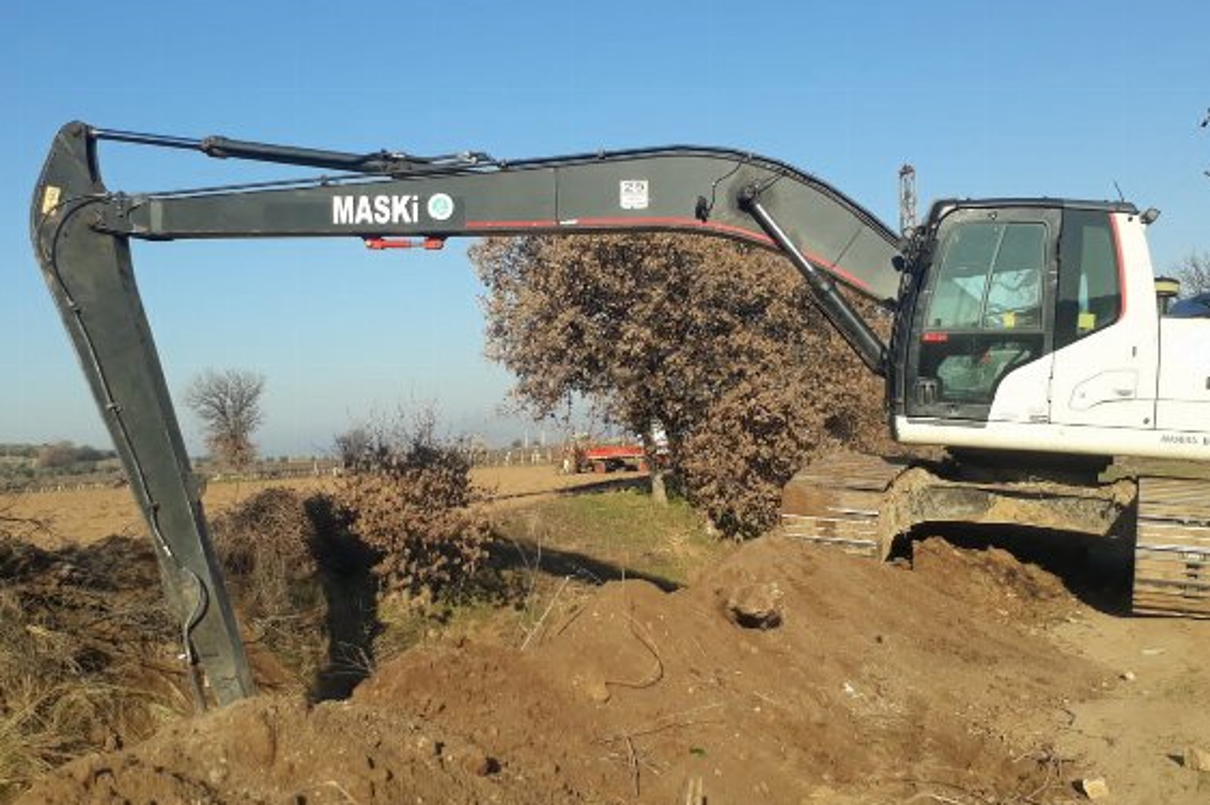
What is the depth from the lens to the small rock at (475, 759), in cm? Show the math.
Opposite edges: (442, 748), (500, 770)
Physical size across the line of sight ~ 31.2 cm
Size in pixels = sqrt((500 - 442)**2 + (770 - 748)**2) = 62 px
Focal length ~ 1220 px
Depth = focal length * physical size / size in pixels = 1220 * 31.2 / 62 = 613.9 cm
